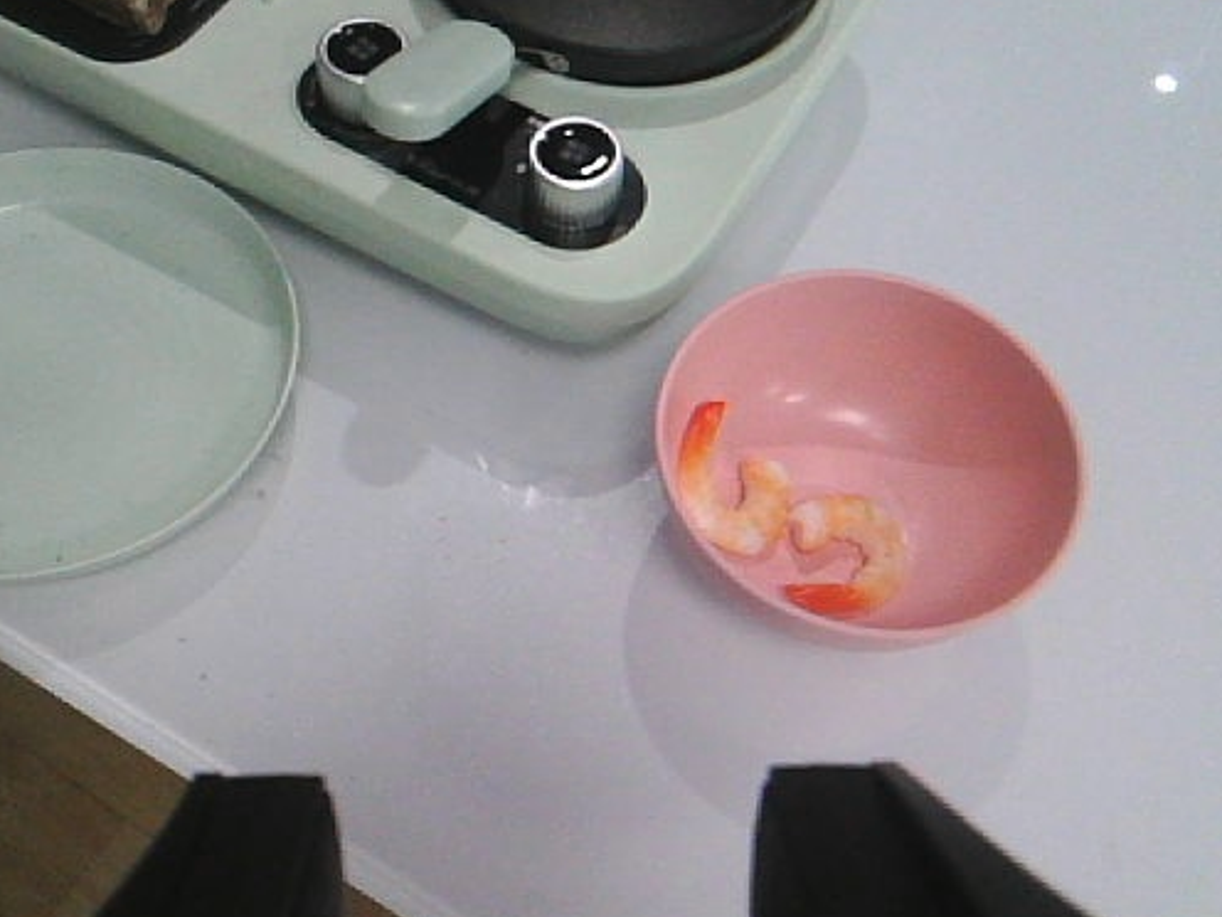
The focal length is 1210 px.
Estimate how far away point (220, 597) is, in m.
0.415
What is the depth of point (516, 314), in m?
0.425
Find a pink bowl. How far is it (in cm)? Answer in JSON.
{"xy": [865, 380], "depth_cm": 42.8}
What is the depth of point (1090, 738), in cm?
40.2
